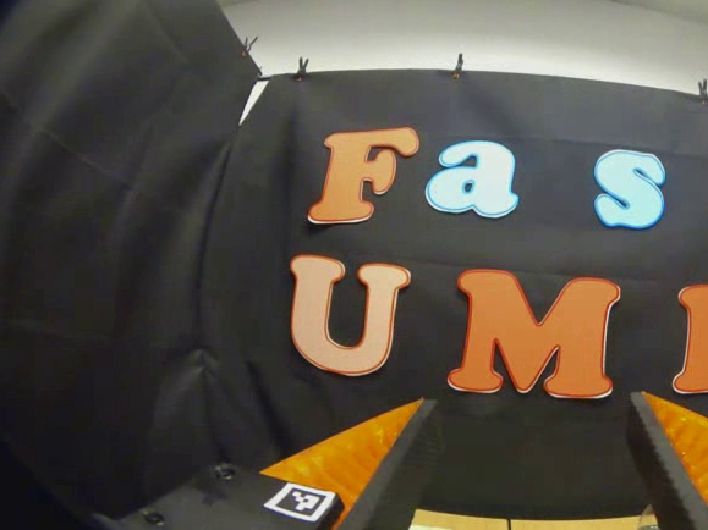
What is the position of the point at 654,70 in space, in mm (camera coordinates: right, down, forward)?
(1682, -1358, 1538)

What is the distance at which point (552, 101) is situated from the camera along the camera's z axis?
0.914 meters

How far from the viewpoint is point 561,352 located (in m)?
0.711

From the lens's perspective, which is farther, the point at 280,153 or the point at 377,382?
the point at 280,153

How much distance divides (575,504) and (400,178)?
992 millimetres

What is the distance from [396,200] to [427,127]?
0.277 m

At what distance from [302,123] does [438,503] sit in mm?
1249

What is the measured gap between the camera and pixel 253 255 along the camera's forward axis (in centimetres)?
106.4

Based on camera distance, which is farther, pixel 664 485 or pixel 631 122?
pixel 631 122

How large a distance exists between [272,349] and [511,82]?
1.107m

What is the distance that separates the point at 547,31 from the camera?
1.838 meters

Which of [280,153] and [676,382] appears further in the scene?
[280,153]

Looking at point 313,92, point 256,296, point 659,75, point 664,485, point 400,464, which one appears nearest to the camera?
point 664,485

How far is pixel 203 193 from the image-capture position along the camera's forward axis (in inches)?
42.75

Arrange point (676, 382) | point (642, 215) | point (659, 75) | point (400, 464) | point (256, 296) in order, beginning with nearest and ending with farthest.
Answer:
point (400, 464)
point (676, 382)
point (642, 215)
point (256, 296)
point (659, 75)

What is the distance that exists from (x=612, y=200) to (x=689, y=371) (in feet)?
1.626

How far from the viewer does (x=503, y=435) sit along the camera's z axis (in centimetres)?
74.2

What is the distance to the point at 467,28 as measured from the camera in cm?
202.3

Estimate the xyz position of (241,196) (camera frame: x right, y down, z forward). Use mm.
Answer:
(-344, -209, 1110)

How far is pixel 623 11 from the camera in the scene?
1635mm

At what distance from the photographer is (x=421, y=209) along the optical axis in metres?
0.932

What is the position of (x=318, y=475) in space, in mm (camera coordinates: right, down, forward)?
(-18, 70, 102)

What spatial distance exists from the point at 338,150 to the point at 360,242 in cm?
33.5
